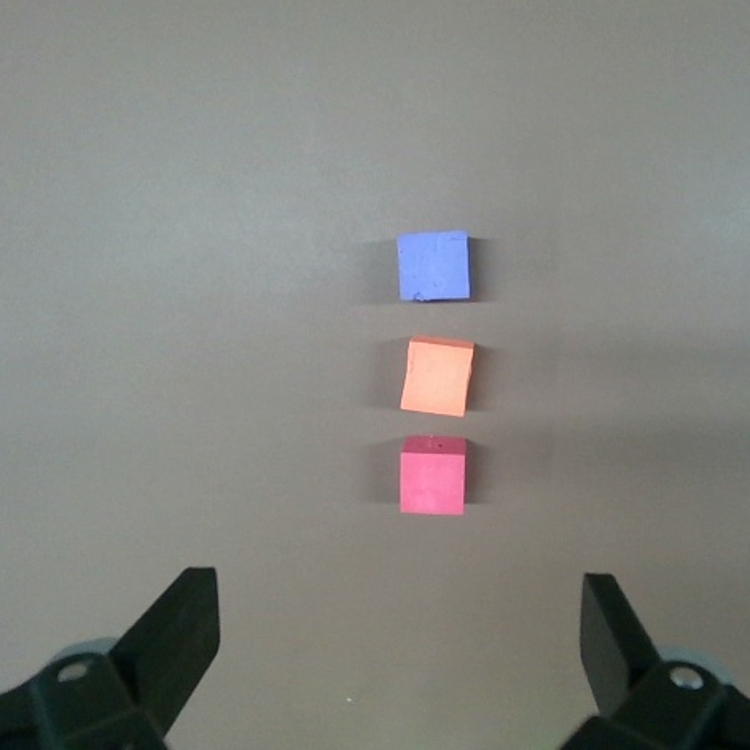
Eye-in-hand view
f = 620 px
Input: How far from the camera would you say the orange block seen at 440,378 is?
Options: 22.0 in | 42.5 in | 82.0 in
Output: 22.0 in
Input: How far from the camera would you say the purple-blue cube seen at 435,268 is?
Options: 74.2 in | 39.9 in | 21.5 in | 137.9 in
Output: 21.5 in
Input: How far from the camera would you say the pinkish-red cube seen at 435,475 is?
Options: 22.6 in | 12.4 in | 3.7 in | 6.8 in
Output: 22.6 in
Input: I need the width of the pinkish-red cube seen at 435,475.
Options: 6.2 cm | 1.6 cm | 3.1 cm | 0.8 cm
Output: 6.2 cm
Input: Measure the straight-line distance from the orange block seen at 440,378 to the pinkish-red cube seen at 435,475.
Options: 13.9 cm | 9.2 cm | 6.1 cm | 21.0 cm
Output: 9.2 cm
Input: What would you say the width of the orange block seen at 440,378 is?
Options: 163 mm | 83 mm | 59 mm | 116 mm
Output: 59 mm
